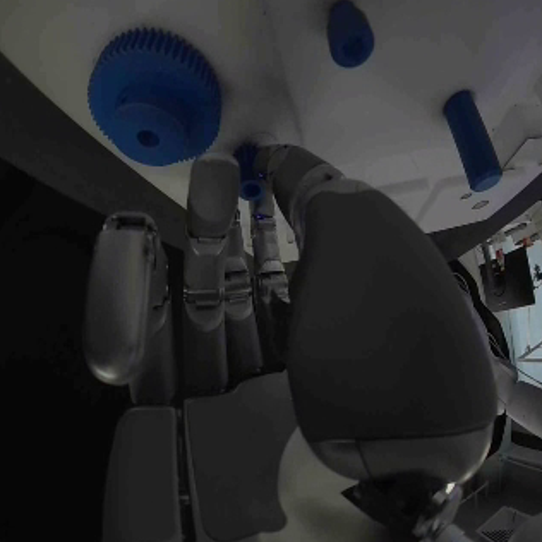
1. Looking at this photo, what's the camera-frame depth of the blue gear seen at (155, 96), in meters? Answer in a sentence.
Seen from the camera, the blue gear seen at (155, 96) lies at a depth of 0.070 m.
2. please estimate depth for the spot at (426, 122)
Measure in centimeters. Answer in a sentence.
The spot at (426, 122) lies at roughly 8.9 cm from the camera.
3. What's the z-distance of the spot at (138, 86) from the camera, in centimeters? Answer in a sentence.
From the lens, the spot at (138, 86) is about 6.7 cm away.
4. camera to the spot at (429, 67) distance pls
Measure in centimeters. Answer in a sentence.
In camera coordinates, the spot at (429, 67) has a depth of 6.2 cm.
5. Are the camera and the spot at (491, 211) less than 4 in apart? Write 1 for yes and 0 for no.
0
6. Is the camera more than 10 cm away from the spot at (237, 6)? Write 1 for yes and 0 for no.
0
